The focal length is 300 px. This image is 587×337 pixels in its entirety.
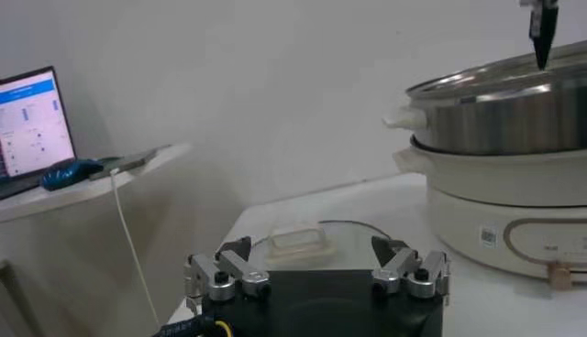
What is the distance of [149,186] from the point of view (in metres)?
0.854

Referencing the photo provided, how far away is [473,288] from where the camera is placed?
13.14 inches

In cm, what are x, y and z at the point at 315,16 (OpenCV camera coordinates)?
(4.8, -35.0, 67.3)

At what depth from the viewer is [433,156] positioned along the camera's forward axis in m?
0.359

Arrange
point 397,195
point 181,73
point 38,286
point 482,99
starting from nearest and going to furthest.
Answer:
1. point 482,99
2. point 397,195
3. point 181,73
4. point 38,286

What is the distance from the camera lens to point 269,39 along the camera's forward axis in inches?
27.57

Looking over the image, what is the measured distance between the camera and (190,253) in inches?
35.30

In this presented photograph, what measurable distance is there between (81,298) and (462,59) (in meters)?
1.335

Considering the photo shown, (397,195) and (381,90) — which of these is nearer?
(397,195)

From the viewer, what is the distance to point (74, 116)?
0.827m

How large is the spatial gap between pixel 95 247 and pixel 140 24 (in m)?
0.686

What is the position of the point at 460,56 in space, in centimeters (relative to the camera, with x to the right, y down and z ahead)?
(36.5, -25.6, 65.5)

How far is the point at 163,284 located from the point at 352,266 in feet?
2.421

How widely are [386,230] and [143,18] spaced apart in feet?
2.419

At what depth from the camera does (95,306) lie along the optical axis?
3.352 feet

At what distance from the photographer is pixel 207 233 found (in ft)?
2.854

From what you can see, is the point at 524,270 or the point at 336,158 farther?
the point at 336,158
